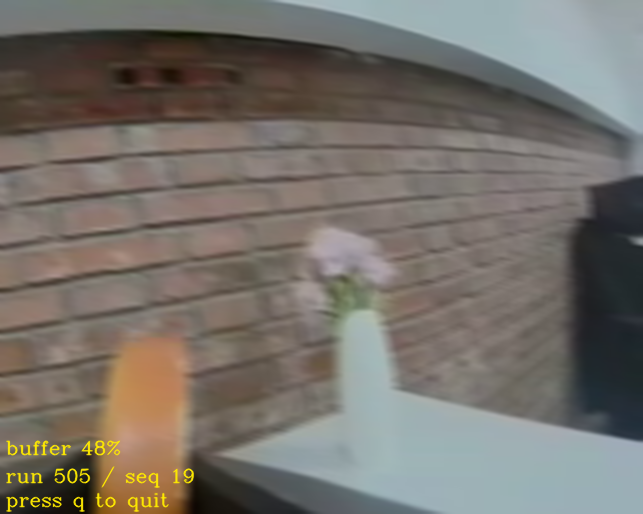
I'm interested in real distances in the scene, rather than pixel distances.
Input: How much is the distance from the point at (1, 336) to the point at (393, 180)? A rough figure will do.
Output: I'd say 76 cm.
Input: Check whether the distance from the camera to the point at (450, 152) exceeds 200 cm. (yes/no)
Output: no
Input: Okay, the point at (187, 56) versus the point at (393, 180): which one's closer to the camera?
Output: The point at (187, 56) is closest.
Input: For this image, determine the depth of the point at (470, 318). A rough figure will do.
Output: It's 93 cm away.
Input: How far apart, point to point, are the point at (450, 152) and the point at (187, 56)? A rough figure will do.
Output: It's about 66 cm.
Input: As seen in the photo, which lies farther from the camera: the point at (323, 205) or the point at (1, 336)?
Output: The point at (323, 205).
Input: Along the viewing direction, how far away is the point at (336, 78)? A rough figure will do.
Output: Roughly 76 cm.
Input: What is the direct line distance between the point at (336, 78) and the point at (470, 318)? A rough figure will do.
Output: Somewhere around 61 cm.
